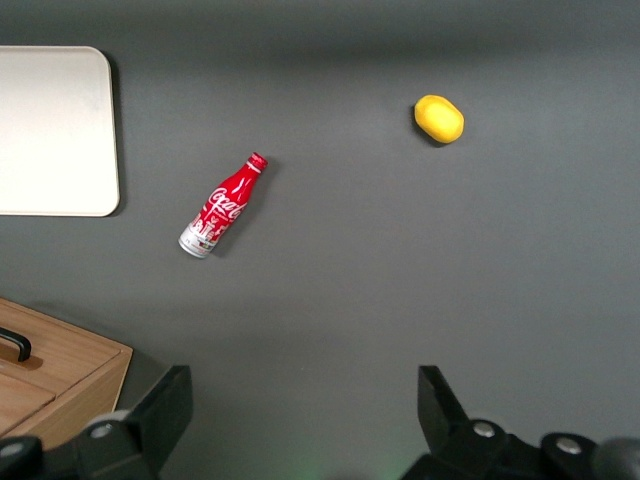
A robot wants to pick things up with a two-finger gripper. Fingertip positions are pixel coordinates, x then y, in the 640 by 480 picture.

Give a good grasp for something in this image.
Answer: [[421, 138], [452, 101]]

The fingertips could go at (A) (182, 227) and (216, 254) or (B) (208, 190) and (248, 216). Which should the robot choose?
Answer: B

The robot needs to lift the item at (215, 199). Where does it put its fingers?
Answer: [[209, 191], [244, 218]]

